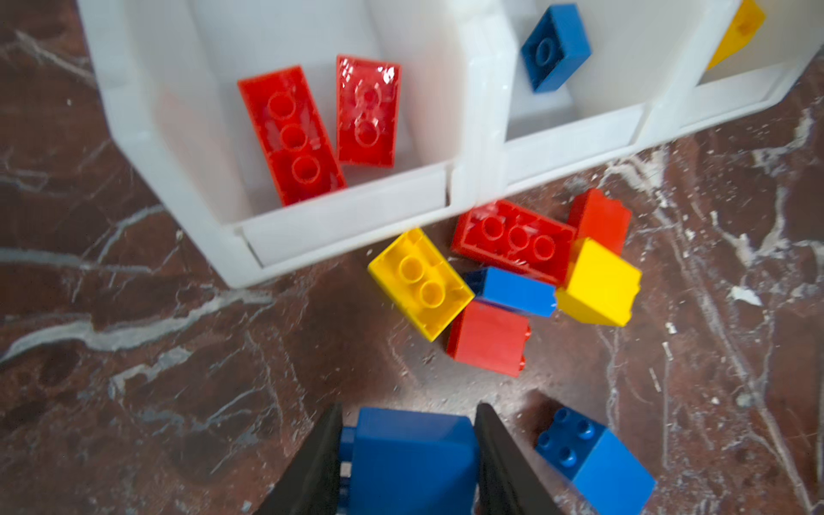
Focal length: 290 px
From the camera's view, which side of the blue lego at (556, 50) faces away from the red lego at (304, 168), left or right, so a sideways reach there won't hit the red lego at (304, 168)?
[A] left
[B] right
B

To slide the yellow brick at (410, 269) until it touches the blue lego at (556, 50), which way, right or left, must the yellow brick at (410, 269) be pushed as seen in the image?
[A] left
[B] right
B

